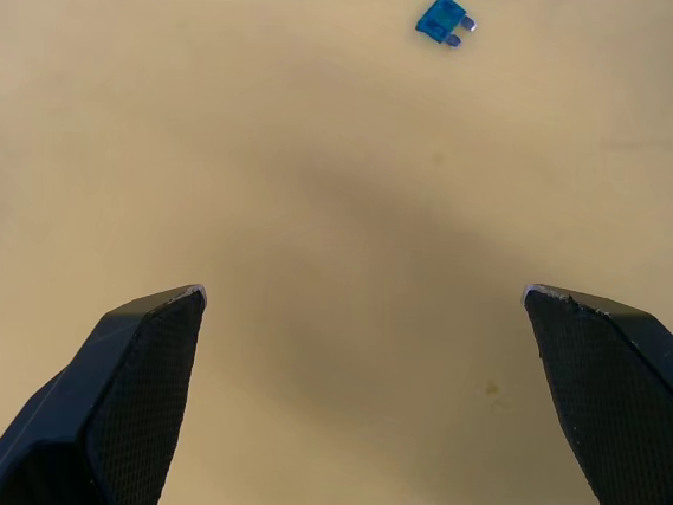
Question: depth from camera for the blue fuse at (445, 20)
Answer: 7.3 in

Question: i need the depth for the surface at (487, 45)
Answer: 7.2 in

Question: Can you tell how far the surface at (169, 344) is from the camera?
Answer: 3.2 in

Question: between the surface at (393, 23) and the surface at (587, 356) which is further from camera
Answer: the surface at (393, 23)

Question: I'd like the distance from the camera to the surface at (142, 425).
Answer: 2.7 in

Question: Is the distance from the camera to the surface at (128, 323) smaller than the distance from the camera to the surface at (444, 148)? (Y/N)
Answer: Y

